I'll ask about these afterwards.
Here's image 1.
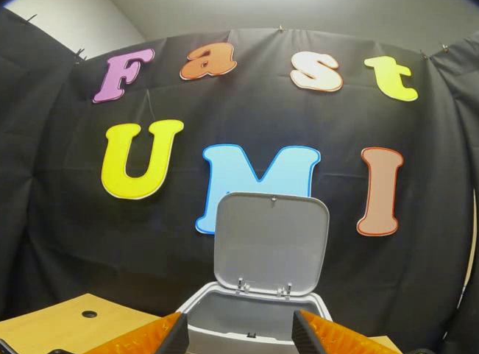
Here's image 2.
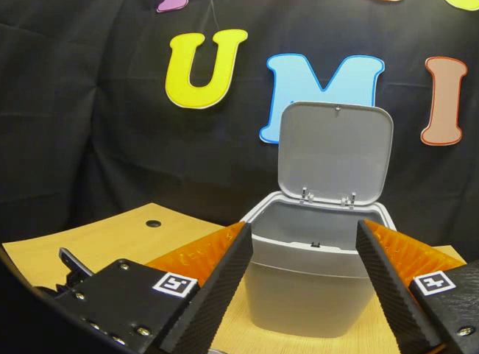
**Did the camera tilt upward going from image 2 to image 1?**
yes

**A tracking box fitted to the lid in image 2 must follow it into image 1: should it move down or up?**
down

